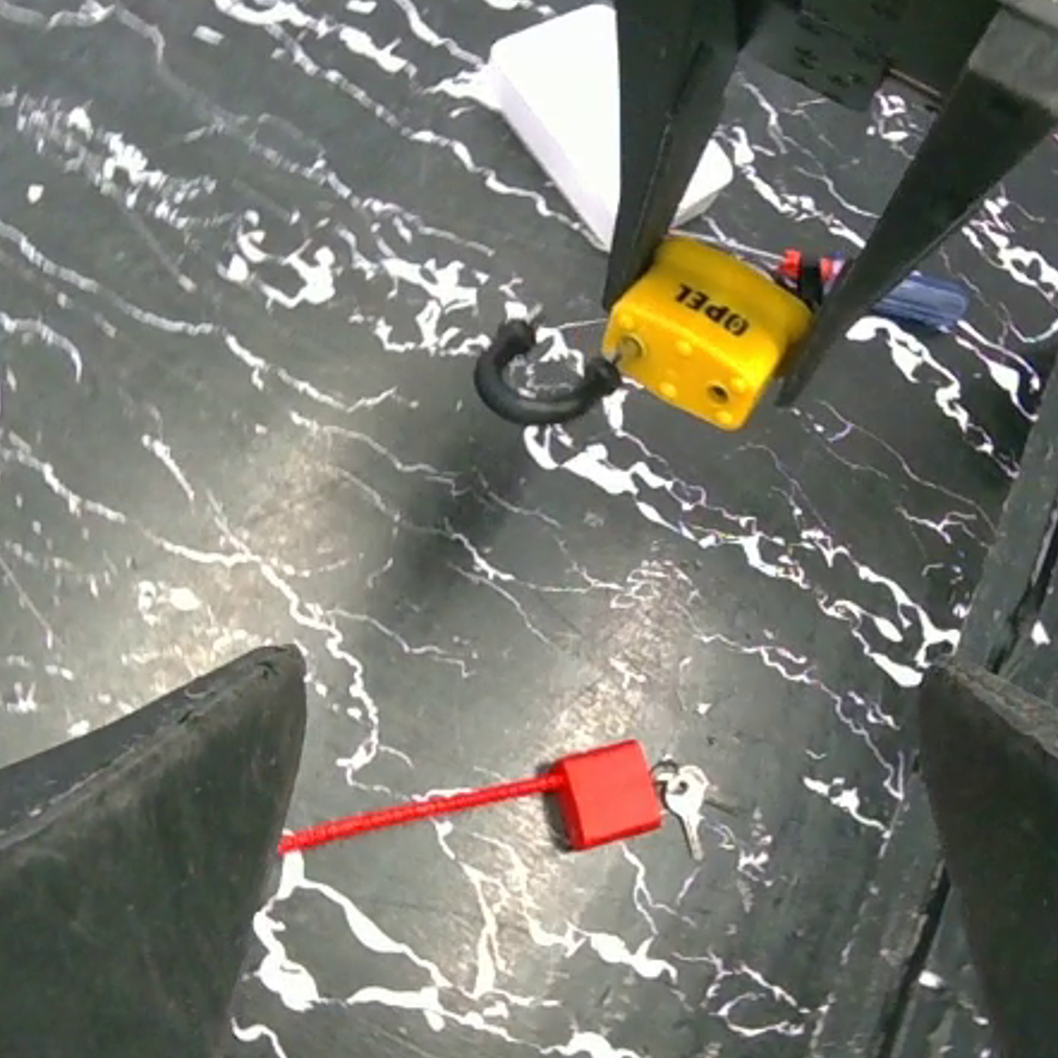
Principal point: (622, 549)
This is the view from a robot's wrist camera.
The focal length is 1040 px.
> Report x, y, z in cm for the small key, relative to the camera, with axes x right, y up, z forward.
(2.5, -9.0, 39.8)
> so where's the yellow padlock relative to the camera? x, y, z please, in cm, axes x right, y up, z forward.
(2.2, 5.9, 27.0)
